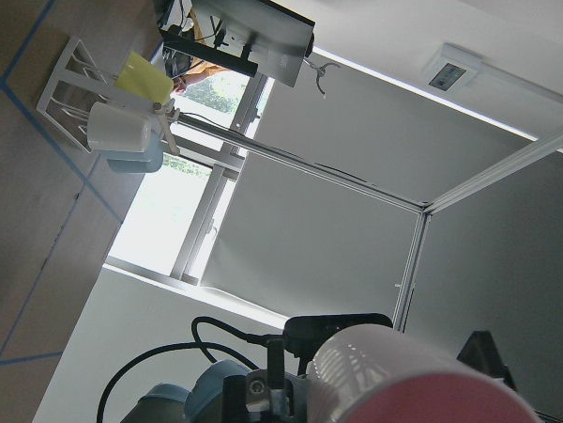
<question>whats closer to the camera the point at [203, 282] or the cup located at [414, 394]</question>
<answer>the cup located at [414, 394]</answer>
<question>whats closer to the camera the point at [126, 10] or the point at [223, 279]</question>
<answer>the point at [126, 10]</answer>
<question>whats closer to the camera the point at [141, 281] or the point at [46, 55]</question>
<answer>the point at [46, 55]</answer>
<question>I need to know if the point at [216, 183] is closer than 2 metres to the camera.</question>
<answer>no</answer>
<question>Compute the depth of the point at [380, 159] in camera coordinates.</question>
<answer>2.82 metres</answer>
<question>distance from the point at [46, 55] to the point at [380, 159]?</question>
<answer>2.40 metres</answer>
